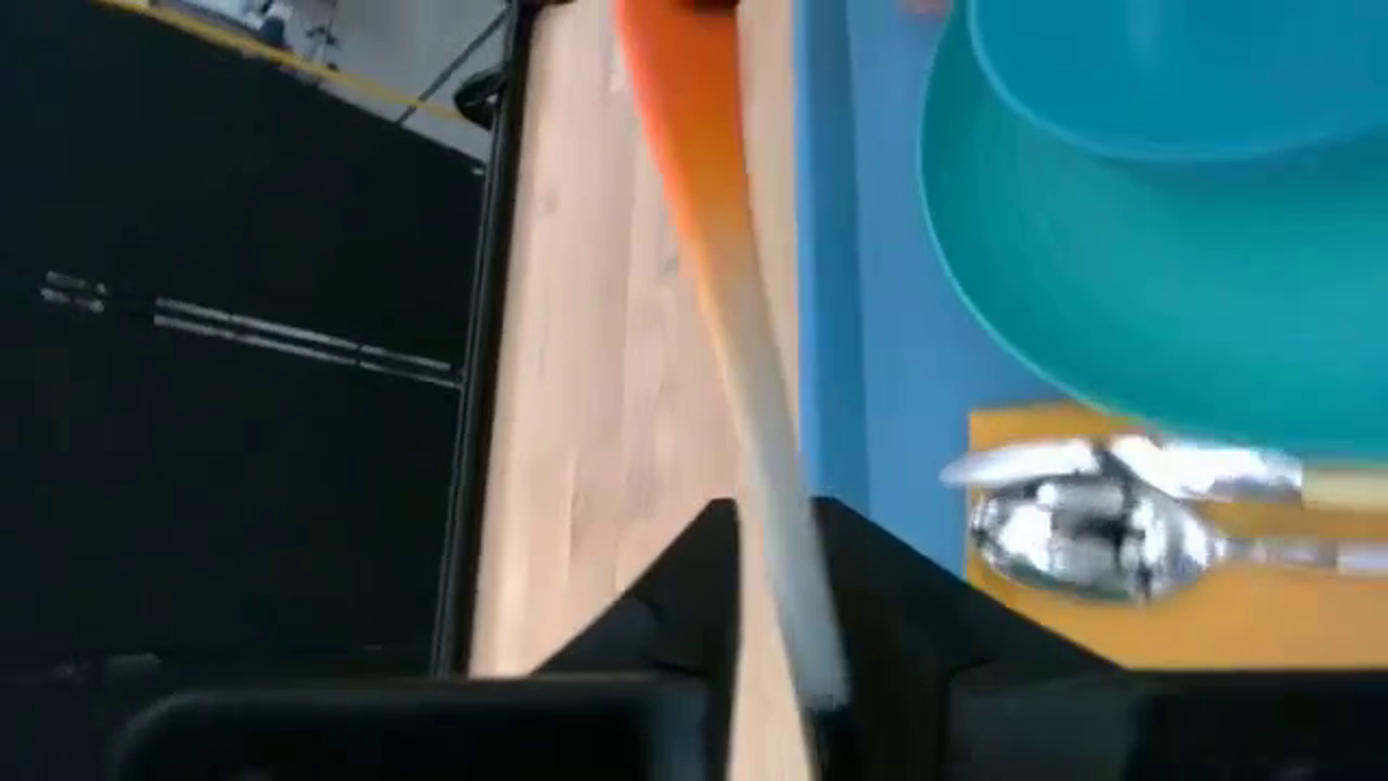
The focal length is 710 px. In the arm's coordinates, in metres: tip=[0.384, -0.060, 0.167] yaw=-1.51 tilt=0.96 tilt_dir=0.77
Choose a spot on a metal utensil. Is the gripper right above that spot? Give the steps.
Metal utensil: at (1198, 469)
Where the gripper would land: (1075, 575)
Gap right in the image ≈ 0.037 m
Gap up in the image ≈ 0.029 m
Image right, in the arm's axes = (cos(yaw), sin(yaw)) = (cos(-1.51), sin(-1.51)) = (0.061, -0.998)
Image up, in the arm's axes = (-sin(yaw), cos(yaw)) = (0.998, 0.061)
Move = gap right × image right + gap up × image up = 0.037 × (0.061, -0.998) + 0.029 × (0.998, 0.061) = (0.031, -0.035) m
New position = tip + move = (0.384, -0.060) + (0.031, -0.035) = (0.415, -0.095) m
Distance to move = √(0.031² + (-0.035)²) = 0.047 m
Lined up (within 0.02 m)? 0.047 ≥ 0.02, so no
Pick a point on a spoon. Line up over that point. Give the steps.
Spoon: at (1091, 539)
Where the gripper would land: (1075, 575)
Gap right in the image ≈ 0.007 m
Gap up in the image ≈ 0.011 m
Image right, in the arm's axes = (cos(yaw), sin(yaw)) = (cos(-1.51), sin(-1.51)) = (0.061, -0.998)
Image up, in the arm's axes = (-sin(yaw), cos(yaw)) = (0.998, 0.061)
Move = gap right × image right + gap up × image up = 0.007 × (0.061, -0.998) + 0.011 × (0.998, 0.061) = (0.011, -0.006) m
New position = tip + move = (0.384, -0.060) + (0.011, -0.006) = (0.395, -0.066) m
Distance to move = √(0.011² + (-0.006)²) = 0.013 m
Lined up before the move (within 0.02 m)? 0.013 < 0.02, so yes
